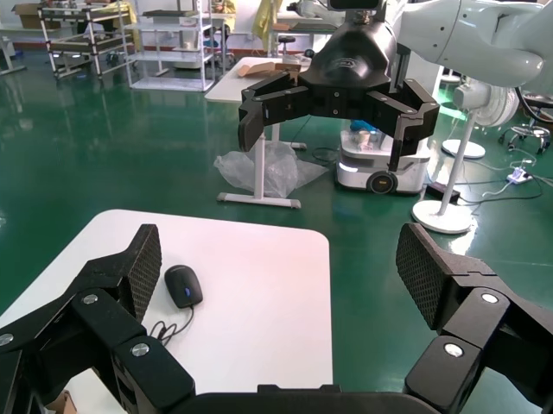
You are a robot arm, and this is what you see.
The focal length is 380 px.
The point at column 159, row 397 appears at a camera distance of 7.2 cm.
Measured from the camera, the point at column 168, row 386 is 7.5 cm away.
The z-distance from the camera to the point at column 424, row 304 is 13.5 cm.
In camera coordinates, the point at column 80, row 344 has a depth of 10.0 cm.
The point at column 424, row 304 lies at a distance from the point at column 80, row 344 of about 11.2 cm.
